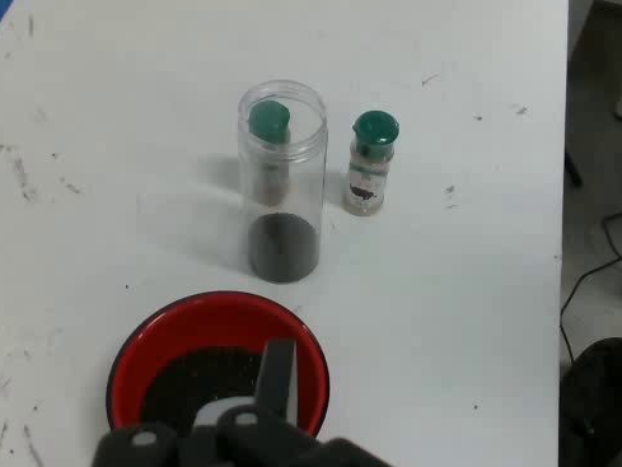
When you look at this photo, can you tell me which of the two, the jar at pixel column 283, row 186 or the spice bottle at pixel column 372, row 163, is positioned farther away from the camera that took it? The spice bottle
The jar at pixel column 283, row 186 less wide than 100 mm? Yes
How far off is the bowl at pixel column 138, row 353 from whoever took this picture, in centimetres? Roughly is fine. 57 cm
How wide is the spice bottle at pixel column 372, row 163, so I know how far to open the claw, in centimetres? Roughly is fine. 3 cm
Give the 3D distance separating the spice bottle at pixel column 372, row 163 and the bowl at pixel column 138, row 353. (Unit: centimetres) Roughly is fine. 24 cm
